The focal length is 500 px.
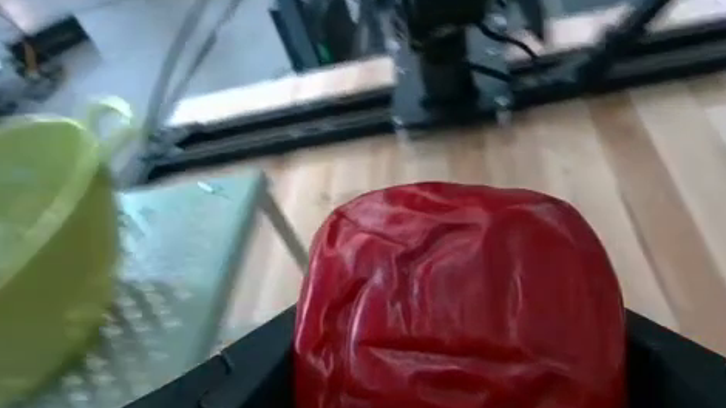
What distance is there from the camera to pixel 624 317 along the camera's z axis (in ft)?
0.256

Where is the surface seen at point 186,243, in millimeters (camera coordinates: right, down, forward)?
(-93, 21, 274)

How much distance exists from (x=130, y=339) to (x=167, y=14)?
4631mm

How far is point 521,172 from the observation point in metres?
0.463

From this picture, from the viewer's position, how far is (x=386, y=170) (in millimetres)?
528

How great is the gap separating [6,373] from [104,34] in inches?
191.30

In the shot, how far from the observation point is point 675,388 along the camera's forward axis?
0.066m

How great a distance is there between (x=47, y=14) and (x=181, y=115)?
5.150m

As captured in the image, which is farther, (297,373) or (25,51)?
(25,51)

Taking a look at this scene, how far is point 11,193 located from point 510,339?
28.3cm

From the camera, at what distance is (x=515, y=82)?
21.18 inches

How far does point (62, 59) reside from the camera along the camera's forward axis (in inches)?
166.53

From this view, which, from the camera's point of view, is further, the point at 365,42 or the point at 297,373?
the point at 365,42

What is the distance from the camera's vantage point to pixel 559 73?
52.7 cm

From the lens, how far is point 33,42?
418.1 cm

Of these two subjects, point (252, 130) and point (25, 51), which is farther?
point (25, 51)

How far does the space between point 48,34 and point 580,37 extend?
468.2 cm

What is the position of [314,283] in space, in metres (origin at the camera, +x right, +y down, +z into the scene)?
(-0.008, 0.013, 0.082)

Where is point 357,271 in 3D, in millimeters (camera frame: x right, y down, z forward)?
(-1, 11, 79)

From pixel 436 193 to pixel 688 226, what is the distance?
0.359m

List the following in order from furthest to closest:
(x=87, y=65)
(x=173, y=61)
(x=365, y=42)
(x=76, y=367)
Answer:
(x=87, y=65) > (x=173, y=61) > (x=365, y=42) > (x=76, y=367)

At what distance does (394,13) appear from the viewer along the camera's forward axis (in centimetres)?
48.1

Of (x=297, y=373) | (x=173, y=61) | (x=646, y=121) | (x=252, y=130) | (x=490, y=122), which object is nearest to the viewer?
(x=297, y=373)
